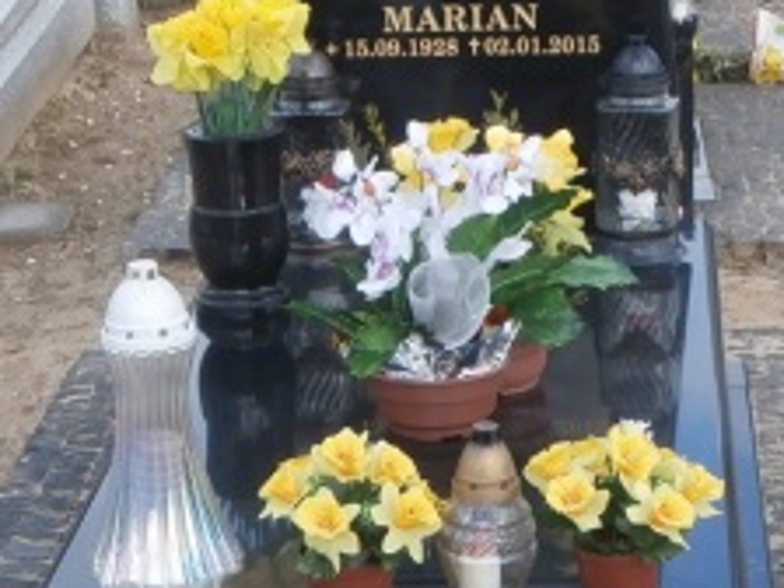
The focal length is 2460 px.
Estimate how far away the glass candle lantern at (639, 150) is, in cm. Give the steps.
Edges: (639, 36), (639, 240)
Physical size ~ 34.7 cm
Size in the image = 240 - 36 = 204 px
Distance from the camera = focal length * physical size / size in the image = 2460 * 34.7 / 204 = 418.4 cm
